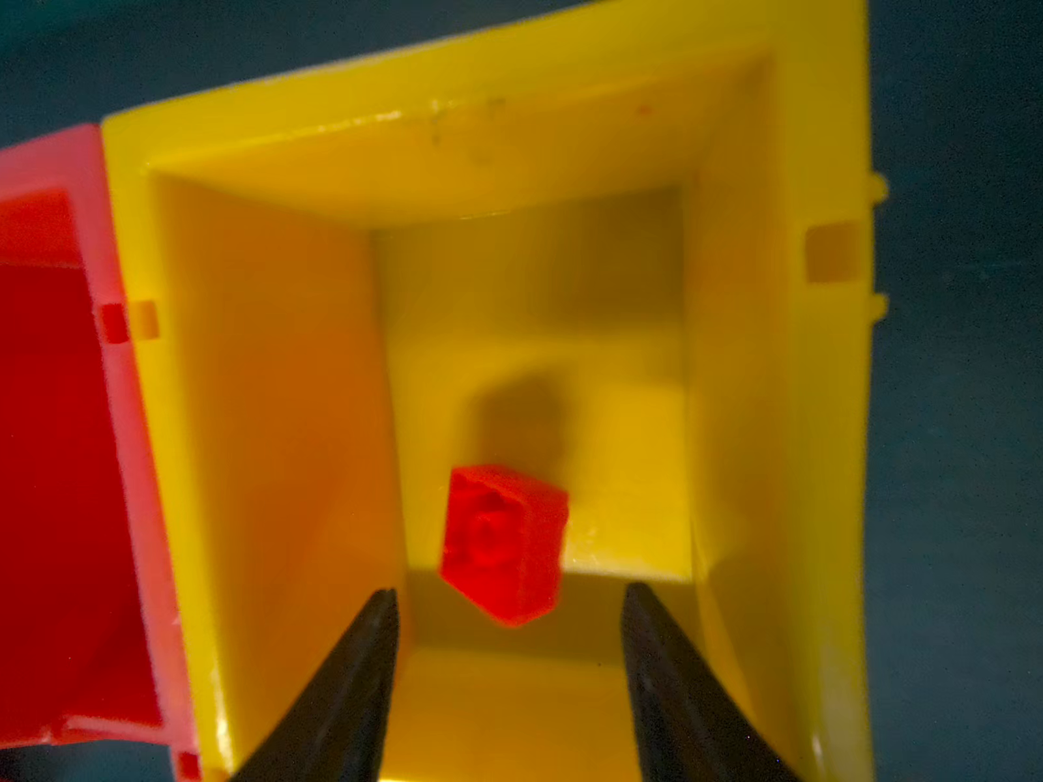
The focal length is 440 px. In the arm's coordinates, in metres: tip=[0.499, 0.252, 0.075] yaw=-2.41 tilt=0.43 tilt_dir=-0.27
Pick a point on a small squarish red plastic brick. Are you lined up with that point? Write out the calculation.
Small squarish red plastic brick: pixel (505, 541)
Where the gripper would land: (530, 577)
Offset right in the picture ≈ -0.007 m
Offset up in the picture ≈ 0.007 m
Picture right, in the arm's axes = (cos(yaw), sin(yaw)) = (cos(-2.41), sin(-2.41)) = (-0.744, -0.668)
Picture up, in the arm's axes = (-sin(yaw), cos(yaw)) = (0.668, -0.744)
Move = offset right × picture right + offset up × picture up = -0.007 × (-0.744, -0.668) + 0.007 × (0.668, -0.744) = (0.010, -0.001) m
Goal = tip + move = (0.499, 0.252) + (0.010, -0.001) = (0.509, 0.251) m
Distance to move = √(0.010² + (-0.001)²) = 0.010 m
Lined up (within 0.02 m)? 0.010 < 0.02, so yes
